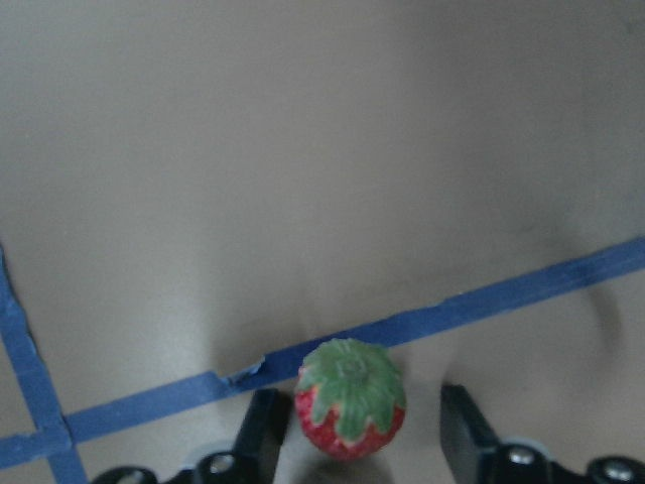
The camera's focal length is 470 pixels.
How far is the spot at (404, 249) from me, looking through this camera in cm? 14.6 centimeters from the camera.
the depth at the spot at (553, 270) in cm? Its depth is about 14.8 centimeters.
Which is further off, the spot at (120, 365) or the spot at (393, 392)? The spot at (120, 365) is farther.
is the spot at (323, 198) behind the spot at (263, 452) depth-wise yes
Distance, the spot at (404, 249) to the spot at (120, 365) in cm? About 9.6 centimeters, straight-line.
